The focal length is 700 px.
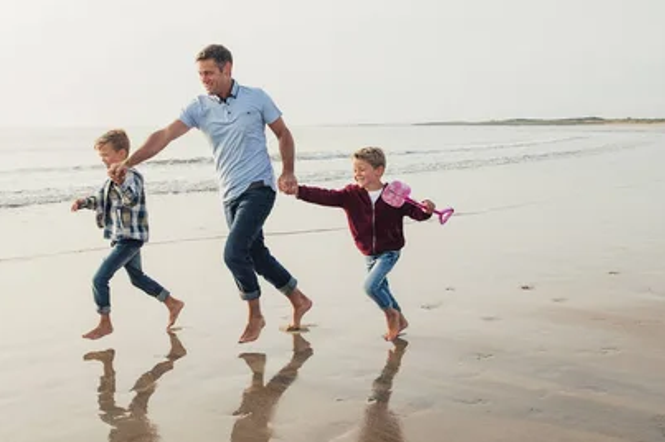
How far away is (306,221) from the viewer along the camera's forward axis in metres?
11.4

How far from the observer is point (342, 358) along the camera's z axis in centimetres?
489

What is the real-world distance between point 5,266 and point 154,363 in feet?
13.3

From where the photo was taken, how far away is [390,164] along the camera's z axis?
26136mm

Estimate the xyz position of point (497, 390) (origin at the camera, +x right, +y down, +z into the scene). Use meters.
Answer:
(0.98, 1.00, 4.22)

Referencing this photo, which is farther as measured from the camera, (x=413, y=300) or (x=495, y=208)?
(x=495, y=208)

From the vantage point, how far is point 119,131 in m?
5.72

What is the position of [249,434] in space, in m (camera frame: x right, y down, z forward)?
(-0.43, 1.10, 3.60)

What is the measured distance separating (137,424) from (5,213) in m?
10.1

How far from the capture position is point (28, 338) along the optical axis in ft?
17.3

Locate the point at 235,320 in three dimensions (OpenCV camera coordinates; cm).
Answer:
(-82, 84, 589)

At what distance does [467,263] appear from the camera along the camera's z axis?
826 centimetres

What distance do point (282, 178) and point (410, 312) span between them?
1.79 m

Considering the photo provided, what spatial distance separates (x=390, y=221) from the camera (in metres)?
5.42

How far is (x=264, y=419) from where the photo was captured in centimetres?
380

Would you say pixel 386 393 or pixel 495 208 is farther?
pixel 495 208

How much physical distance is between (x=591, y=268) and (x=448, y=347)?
3.36m

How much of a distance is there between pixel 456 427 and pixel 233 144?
2.63 m

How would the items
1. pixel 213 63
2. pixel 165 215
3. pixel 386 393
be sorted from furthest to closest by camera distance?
1. pixel 165 215
2. pixel 213 63
3. pixel 386 393

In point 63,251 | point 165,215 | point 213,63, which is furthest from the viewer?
point 165,215

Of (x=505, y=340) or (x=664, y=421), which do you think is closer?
(x=664, y=421)

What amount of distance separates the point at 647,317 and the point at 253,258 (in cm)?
321

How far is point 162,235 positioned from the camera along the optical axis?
1034 centimetres
